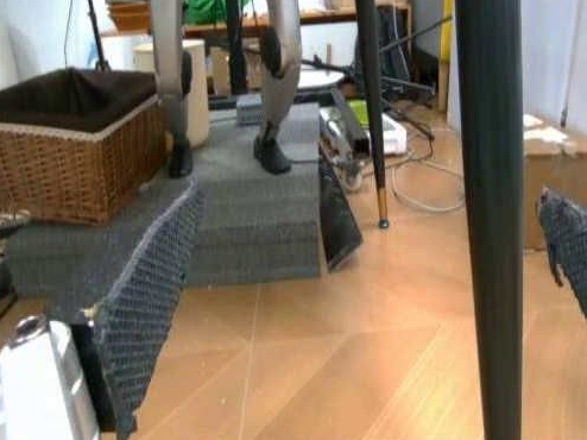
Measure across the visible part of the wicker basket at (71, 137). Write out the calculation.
True size: about 45.8 cm
Edges: (48, 73), (102, 222)
Apparent size = sqrt((102 - 48)^2 + (222 - 73)^2) = 158 px
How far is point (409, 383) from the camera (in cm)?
68.7
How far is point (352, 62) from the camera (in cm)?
231.7
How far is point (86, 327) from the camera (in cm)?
7.0
